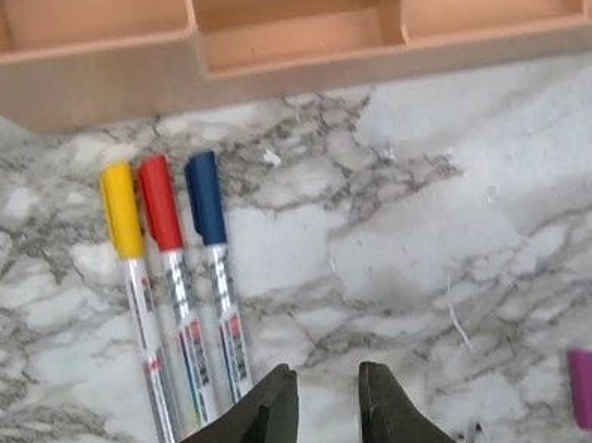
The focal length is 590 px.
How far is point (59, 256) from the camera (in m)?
0.26
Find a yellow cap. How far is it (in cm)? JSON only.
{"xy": [122, 213], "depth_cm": 25.3}
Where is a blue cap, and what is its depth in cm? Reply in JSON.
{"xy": [203, 200], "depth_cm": 25.9}
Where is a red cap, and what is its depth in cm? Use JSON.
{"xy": [158, 204], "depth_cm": 25.6}
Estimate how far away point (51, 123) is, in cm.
24.3
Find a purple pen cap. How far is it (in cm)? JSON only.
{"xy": [582, 388], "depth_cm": 29.3}
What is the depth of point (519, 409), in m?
0.30
